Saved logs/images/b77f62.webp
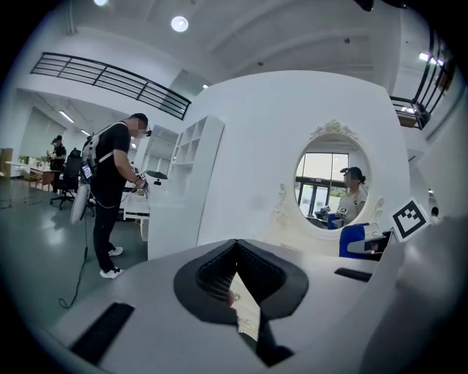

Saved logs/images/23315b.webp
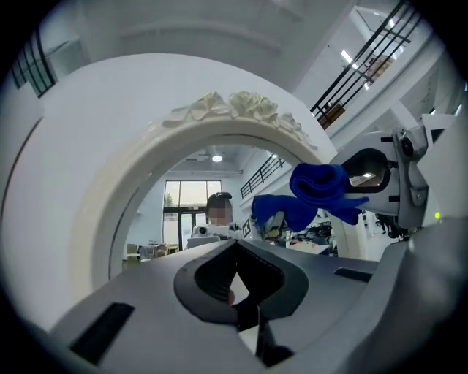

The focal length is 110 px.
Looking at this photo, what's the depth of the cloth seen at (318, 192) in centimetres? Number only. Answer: 9.7
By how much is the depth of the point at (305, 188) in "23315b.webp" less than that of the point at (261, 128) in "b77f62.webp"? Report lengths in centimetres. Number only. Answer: 78.5
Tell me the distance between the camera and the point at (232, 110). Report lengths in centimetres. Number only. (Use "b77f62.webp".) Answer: 126.5
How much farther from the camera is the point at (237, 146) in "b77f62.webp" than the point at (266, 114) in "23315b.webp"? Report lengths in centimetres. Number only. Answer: 87.7
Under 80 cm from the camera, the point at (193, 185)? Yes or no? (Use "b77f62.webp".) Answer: no
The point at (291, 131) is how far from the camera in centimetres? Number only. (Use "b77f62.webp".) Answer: 70.4
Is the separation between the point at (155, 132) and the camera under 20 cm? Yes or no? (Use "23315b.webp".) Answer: yes
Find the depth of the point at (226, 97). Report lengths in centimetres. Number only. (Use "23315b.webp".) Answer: 16.4
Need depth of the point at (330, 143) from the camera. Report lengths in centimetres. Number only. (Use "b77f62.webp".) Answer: 54.8
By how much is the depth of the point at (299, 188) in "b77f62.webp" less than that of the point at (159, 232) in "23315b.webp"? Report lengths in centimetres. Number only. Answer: 418.5
